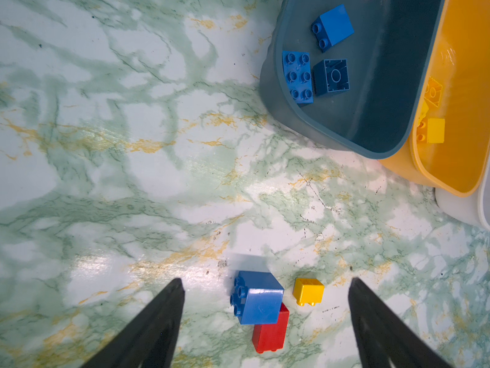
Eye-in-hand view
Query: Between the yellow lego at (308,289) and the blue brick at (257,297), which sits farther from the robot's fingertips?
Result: yellow lego
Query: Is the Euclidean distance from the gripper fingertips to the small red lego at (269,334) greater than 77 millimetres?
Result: yes
